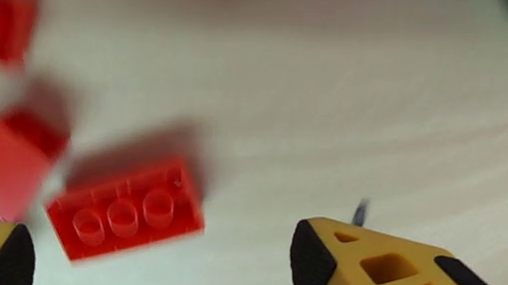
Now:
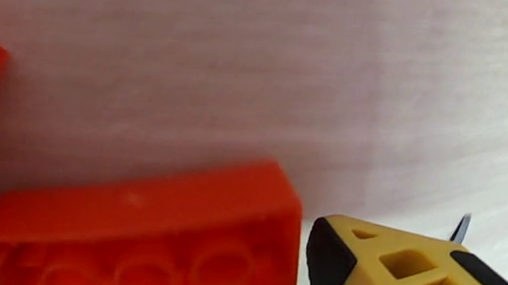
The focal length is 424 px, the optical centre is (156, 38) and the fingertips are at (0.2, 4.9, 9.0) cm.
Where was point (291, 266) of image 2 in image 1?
[195, 204]
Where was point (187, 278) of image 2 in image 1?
[142, 213]
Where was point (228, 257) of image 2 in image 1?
[160, 198]
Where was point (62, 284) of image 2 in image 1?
[83, 222]
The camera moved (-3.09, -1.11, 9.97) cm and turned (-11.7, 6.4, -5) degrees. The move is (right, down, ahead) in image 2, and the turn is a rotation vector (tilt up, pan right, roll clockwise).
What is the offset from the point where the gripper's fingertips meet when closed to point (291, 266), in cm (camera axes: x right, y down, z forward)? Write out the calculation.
In image 1: (195, 204)
Lens distortion: too large to triangulate
Estimated depth ≈ 7.3 cm
Right of the camera ≈ 2.8 cm
Down from the camera ≈ 4.6 cm
Offset = (right, down, depth) - fingertips = (2.8, 4.6, 7.3) - (0.2, 4.9, 9.0) = (2.6, -0.3, -1.7) cm
Between the fingers? maybe
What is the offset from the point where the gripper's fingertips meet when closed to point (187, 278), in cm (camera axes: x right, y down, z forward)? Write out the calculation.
In image 1: (142, 213)
Lens distortion: small
Corrected for the turn = (142, 213) rotated by (11.7, -6.4, 5) degrees = (85, 116)
Parallax in y = 116 - 278 = -162 px
Pixels from centre = 116 - 38 = 78 px
Depth = (focal length × move down - pixels from centre × move ahead) / parallax = (424 × (-1.11) - 78 × 9.97) / (-162) = (-470.64 - 777.66) / (-162) = -1248.3 / (-162) = 7.7 cm
Right of the camera ≈ 0.7 cm
Down from the camera ≈ 5.0 cm
Offset = (right, down, depth) - fingertips = (0.7, 5.0, 7.7) - (0.2, 4.9, 9.0) = (0.5, 0.1, -1.3) cm
Between the fingers? yes
